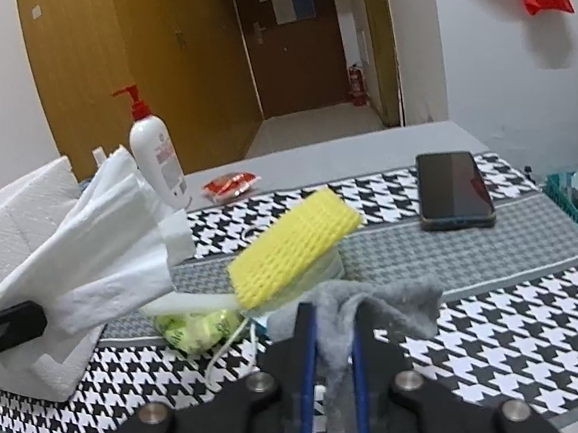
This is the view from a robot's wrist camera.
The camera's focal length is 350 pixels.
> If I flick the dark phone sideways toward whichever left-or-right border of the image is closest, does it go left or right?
right
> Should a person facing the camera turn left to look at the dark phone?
yes
